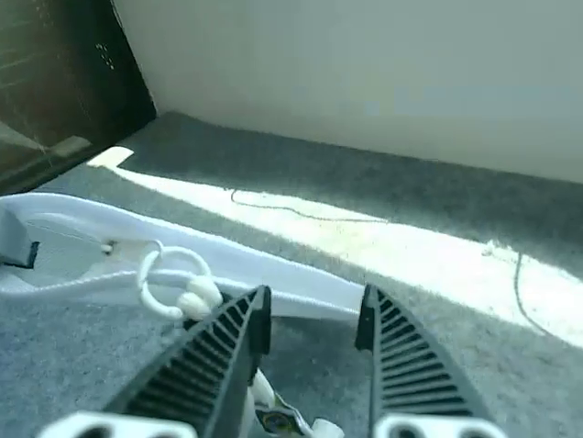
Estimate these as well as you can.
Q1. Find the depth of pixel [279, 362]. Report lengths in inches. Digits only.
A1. 12

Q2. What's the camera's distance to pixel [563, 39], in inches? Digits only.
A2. 13

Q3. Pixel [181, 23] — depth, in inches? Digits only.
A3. 22

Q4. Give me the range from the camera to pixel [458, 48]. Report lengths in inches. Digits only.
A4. 15

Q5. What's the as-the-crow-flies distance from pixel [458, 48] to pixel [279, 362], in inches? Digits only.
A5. 12

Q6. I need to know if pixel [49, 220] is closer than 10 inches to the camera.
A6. Yes

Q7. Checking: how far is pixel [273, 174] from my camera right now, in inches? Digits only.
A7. 20

